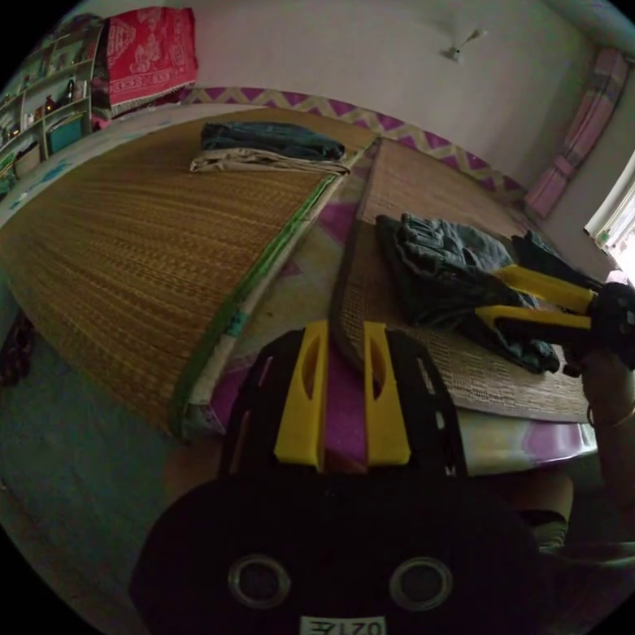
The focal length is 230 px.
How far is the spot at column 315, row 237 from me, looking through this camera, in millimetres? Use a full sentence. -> In this image, the depth of the spot at column 315, row 237 is roughly 476 mm.
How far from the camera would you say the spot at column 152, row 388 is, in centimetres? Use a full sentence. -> Measured from the camera, the spot at column 152, row 388 is 22.5 cm away.
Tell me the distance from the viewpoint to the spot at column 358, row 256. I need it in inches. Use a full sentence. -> Seen from the camera, the spot at column 358, row 256 lies at a depth of 17.4 in.
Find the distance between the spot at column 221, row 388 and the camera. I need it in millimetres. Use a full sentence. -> The spot at column 221, row 388 appears at a camera distance of 270 mm.
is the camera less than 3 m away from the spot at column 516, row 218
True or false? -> true
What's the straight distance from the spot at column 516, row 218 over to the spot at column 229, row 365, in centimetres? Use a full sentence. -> Going straight from the spot at column 516, row 218 to the spot at column 229, row 365 covers 206.9 cm.
